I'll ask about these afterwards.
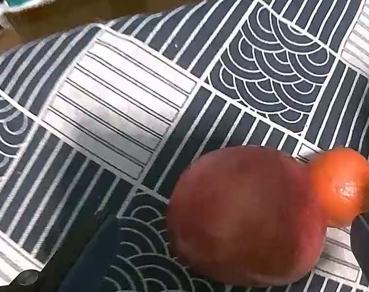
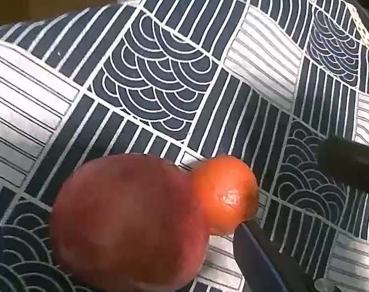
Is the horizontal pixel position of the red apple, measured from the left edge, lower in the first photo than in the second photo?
no

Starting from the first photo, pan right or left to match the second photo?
right

